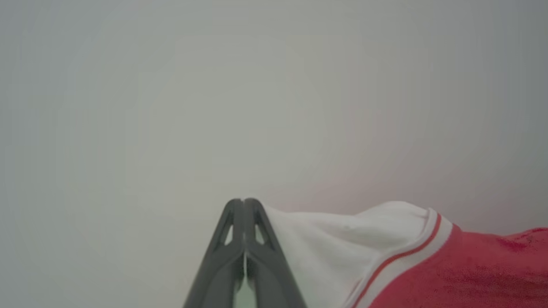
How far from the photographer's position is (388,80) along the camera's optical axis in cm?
24.8

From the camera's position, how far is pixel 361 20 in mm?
242

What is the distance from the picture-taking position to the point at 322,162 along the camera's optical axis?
0.246 m

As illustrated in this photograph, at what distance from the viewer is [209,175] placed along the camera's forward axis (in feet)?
0.754

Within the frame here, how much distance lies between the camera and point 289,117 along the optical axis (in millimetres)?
239

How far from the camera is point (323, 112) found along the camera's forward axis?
24.3cm

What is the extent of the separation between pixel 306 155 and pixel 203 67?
0.110 metres

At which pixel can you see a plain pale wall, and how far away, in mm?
(111, 77), 209 mm

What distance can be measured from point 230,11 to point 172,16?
4.5 centimetres

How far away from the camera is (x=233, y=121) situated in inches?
9.05

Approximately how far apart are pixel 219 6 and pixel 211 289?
221 millimetres

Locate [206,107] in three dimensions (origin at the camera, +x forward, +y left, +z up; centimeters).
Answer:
(22.5, 5.4, 3.7)

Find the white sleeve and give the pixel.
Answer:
(335, 255)

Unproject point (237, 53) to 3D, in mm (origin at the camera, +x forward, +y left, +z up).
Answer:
(227, 30, 80)

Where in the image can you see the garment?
(461,300)

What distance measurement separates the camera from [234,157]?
23.2 centimetres

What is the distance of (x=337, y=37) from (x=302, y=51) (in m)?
0.032
